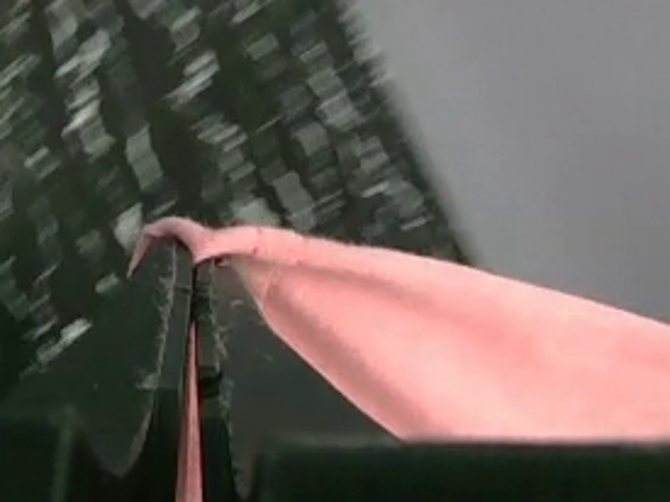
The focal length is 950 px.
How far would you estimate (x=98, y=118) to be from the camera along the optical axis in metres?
0.721

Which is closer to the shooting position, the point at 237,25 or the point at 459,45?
the point at 237,25

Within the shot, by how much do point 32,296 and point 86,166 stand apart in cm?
12.2

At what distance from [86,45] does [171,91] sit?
0.083 m

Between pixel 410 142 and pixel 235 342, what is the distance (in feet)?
2.940

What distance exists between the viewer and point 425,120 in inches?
40.20

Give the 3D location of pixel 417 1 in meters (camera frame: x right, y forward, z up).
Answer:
(0.091, 1.045, 0.276)

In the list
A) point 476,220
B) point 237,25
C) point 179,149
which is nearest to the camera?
point 179,149

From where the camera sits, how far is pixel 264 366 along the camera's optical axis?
0.096 m

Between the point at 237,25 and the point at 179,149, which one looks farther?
the point at 237,25

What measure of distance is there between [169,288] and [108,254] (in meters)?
0.570

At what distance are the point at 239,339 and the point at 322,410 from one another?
0.064ft

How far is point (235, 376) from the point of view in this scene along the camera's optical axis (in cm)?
9.3

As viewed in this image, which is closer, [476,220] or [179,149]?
[179,149]

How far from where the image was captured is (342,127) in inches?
36.35

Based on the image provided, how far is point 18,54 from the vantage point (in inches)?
27.24

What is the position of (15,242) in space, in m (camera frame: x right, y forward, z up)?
(-0.215, 0.624, 0.005)

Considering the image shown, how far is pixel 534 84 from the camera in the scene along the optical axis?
0.974m

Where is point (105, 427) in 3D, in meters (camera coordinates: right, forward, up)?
(-0.019, 0.078, -0.014)

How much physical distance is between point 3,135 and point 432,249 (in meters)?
0.435

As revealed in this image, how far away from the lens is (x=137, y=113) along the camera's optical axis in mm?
752

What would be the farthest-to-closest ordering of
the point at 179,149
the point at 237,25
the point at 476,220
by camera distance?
the point at 476,220
the point at 237,25
the point at 179,149

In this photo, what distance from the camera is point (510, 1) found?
97.5 centimetres
